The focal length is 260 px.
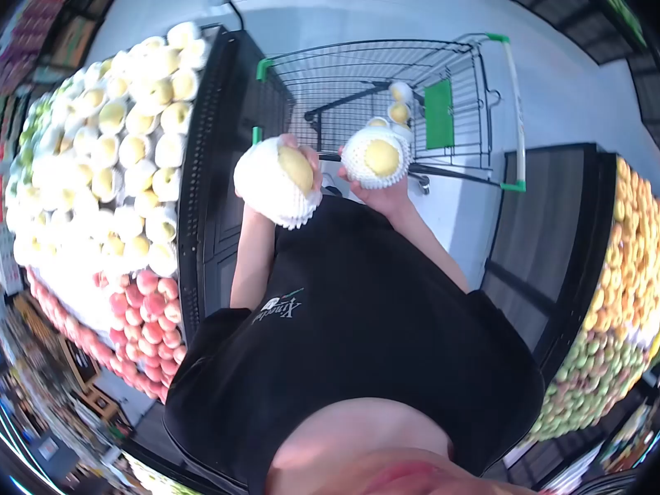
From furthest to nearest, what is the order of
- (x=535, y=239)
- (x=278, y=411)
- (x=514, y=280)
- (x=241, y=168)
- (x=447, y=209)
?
(x=447, y=209) > (x=514, y=280) > (x=535, y=239) > (x=241, y=168) > (x=278, y=411)

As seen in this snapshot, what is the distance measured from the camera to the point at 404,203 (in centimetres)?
45.8

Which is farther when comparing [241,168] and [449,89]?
[449,89]

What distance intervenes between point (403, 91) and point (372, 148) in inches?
33.47

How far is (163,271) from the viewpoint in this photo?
25.73 inches

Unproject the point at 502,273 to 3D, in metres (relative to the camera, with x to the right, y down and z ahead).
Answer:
(1.131, 0.174, 1.383)

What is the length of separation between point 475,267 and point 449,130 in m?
1.216

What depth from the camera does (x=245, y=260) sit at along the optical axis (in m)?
0.416

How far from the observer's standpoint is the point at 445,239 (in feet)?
5.342

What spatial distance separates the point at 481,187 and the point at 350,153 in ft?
5.020

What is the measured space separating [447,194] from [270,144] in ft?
4.977

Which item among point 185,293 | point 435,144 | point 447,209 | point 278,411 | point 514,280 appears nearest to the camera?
point 278,411

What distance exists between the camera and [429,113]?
859 millimetres

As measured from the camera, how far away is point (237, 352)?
235mm

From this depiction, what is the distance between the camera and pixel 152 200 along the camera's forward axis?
58.5cm

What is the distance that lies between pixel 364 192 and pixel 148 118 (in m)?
0.637

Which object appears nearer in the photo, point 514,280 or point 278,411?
point 278,411

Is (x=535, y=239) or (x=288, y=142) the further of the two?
(x=535, y=239)

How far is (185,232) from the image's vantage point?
663 millimetres

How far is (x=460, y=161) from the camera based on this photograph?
0.750 meters

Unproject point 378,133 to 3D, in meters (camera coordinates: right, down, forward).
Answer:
(0.076, -0.176, 0.359)

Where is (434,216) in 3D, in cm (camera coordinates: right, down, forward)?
(68.5, -19.7, 155.3)

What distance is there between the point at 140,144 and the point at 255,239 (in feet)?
1.755
